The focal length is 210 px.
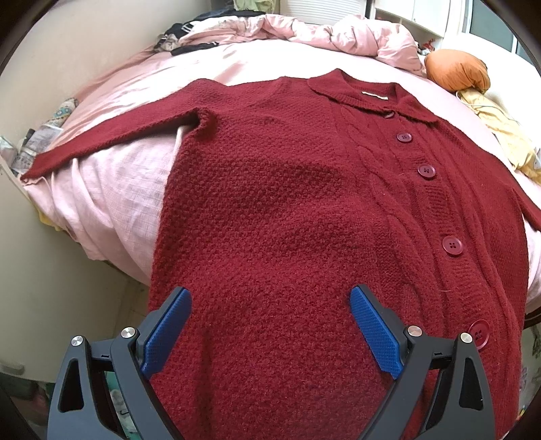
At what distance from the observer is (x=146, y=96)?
33.7cm

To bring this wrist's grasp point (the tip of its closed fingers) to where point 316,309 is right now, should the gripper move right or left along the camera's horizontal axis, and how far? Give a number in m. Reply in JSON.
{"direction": "right", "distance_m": 0.025}

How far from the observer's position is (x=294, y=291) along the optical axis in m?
0.114

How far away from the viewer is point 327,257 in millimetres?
126

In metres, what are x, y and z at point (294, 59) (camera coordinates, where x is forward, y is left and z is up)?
(0.466, -0.073, 0.511)

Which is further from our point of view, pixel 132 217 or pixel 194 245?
pixel 132 217

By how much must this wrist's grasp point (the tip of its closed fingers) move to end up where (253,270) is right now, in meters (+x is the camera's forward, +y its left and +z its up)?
(0.002, 0.011, 0.009)

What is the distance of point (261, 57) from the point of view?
18.50 inches

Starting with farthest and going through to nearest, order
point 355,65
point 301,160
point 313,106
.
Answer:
point 355,65
point 313,106
point 301,160

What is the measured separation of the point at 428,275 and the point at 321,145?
161 millimetres

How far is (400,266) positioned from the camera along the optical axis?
11.0cm

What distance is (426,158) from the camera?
183 millimetres

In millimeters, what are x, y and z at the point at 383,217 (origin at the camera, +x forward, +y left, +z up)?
(137, -84, 9)

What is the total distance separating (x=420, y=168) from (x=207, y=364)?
262 millimetres

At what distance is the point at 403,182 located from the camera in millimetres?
164

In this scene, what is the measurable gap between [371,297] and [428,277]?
53 mm

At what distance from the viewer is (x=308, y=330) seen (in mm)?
97

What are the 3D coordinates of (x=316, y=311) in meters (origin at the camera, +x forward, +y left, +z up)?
(0.103, -0.025, -0.043)

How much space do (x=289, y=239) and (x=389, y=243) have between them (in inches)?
2.71

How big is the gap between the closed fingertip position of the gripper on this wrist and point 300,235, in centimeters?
3.9

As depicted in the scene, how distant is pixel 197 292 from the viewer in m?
0.130

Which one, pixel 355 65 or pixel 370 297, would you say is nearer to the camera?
pixel 370 297

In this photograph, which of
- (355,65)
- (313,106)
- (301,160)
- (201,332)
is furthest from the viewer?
(355,65)

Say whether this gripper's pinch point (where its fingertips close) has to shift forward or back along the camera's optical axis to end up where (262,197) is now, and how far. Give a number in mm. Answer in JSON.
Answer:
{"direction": "forward", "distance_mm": 35}

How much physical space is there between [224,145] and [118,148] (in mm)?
151

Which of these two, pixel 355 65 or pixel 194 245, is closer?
pixel 194 245

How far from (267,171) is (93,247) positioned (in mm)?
226
